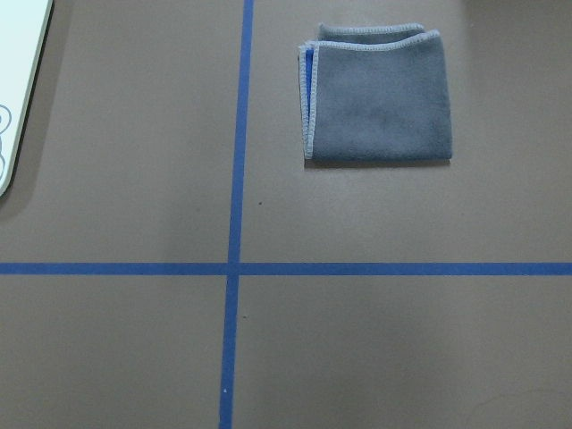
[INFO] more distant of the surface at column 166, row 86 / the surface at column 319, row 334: the surface at column 166, row 86
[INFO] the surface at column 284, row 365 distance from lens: 316mm
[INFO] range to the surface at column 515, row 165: 350mm
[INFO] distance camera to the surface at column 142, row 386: 319mm
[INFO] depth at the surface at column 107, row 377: 323mm
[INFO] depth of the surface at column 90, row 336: 333mm
